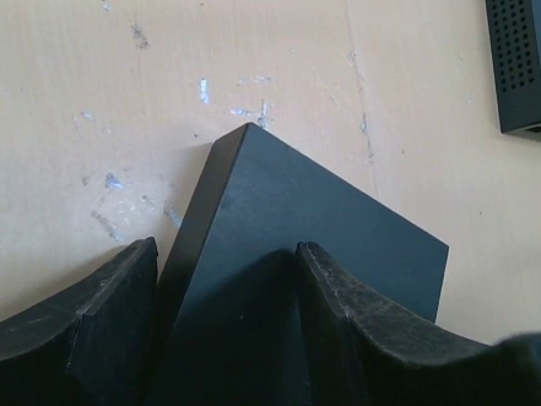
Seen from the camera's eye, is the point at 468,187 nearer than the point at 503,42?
Yes

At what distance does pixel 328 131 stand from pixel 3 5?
123 millimetres

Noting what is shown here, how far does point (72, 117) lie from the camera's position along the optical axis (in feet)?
0.468

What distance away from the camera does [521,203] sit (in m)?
0.267

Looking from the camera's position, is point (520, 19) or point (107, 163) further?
point (520, 19)

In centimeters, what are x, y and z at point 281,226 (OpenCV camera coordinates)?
(0.3, 0.7, 14.9)

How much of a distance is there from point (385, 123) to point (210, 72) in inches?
3.42

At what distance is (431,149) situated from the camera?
23.2cm

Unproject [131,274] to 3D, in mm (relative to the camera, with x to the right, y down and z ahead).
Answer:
(-34, 17, 115)

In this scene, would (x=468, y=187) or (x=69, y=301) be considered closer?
(x=69, y=301)

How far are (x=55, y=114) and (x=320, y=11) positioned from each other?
12.2 centimetres

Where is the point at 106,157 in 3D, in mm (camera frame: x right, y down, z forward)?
(-51, -14, 146)

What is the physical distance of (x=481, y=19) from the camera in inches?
10.74

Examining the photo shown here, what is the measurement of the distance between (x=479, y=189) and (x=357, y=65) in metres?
0.093

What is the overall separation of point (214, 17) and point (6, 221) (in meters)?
0.102

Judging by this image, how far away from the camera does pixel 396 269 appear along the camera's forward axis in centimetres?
17.4

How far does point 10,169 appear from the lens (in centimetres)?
13.1

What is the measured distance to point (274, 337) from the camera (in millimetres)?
143

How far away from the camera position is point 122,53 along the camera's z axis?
0.154 m

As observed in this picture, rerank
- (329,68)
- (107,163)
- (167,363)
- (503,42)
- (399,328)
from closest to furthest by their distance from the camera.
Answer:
(399,328) < (167,363) < (107,163) < (329,68) < (503,42)

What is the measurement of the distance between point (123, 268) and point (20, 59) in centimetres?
7.2

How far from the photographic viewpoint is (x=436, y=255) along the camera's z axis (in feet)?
0.611

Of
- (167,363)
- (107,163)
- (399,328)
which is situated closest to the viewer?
(399,328)
